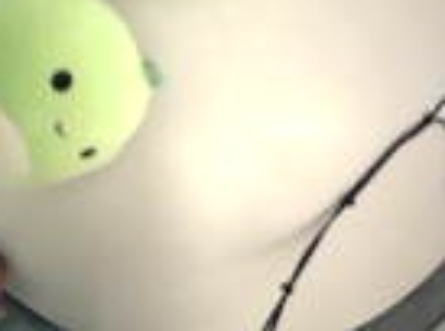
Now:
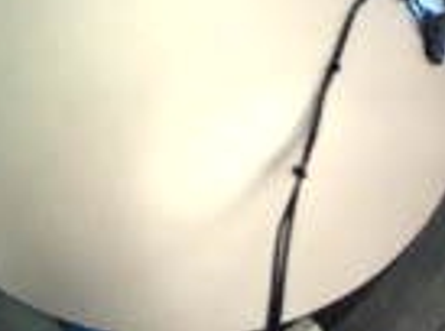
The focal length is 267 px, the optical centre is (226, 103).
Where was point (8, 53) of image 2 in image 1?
[62, 198]
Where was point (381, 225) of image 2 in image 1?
[348, 314]
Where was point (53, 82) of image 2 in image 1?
[108, 229]
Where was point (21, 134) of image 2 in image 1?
[81, 255]
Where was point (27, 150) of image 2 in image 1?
[87, 265]
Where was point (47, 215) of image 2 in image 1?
[101, 299]
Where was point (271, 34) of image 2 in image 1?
[308, 199]
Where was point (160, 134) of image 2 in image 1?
[195, 269]
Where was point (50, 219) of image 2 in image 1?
[103, 301]
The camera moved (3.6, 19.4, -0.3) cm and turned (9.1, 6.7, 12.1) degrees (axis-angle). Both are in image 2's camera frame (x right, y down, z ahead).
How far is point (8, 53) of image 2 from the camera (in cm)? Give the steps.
In image 1: (62, 198)
Lens distortion: too large to triangulate
Depth by eye ≈ 17.4 cm
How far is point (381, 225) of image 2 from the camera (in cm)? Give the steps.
In image 1: (348, 314)
Lens distortion: too large to triangulate
Depth by eye ≈ 29.6 cm
